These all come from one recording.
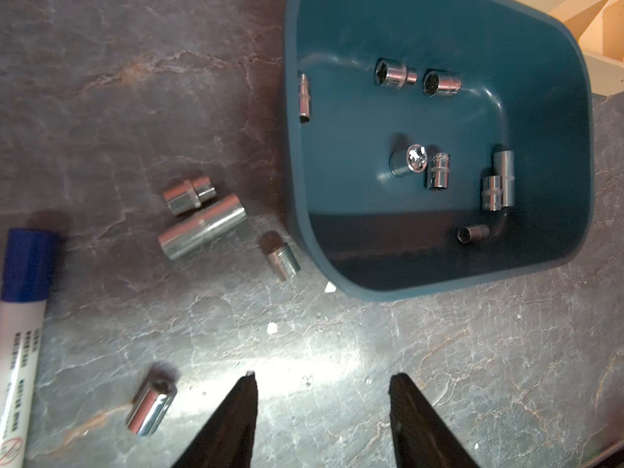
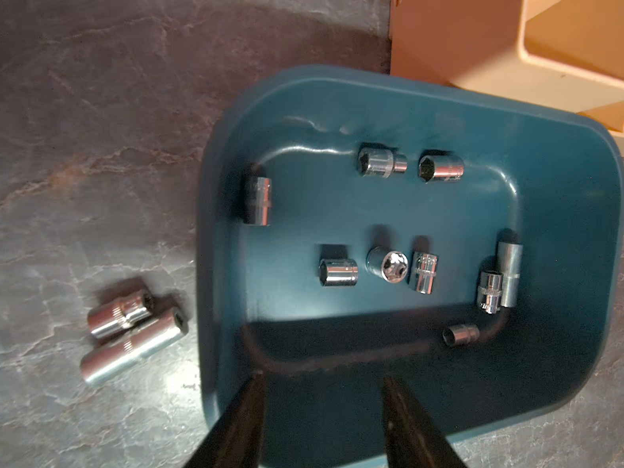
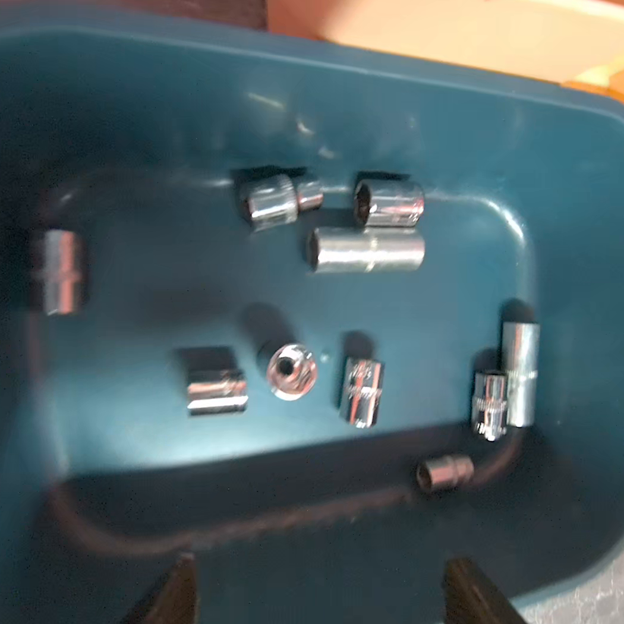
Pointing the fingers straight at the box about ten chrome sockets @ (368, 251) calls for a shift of 2.0 cm right and 4.8 cm up.
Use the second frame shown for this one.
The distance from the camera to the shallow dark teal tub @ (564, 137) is 15.7 cm.
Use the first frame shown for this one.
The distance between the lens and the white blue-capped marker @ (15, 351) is 12.0 cm.
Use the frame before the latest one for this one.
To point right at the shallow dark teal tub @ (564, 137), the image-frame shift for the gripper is up.
